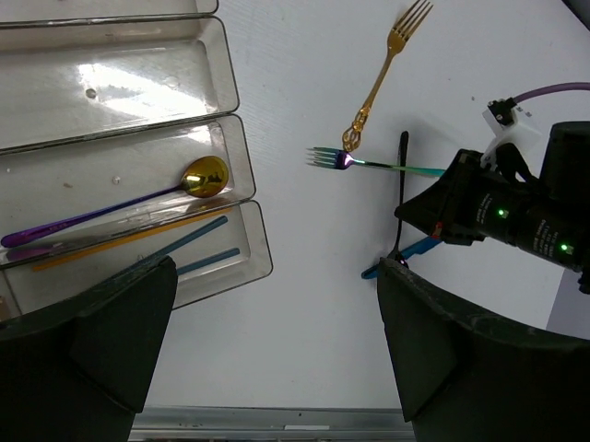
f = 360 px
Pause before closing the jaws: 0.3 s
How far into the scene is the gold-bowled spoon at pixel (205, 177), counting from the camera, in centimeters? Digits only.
36.2
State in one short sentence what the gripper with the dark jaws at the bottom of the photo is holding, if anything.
Its jaws are open and holding nothing.
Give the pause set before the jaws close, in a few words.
0.3 s
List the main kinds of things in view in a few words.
Forks, spoons, clear trays, robot grippers
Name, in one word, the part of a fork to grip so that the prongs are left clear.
Handle
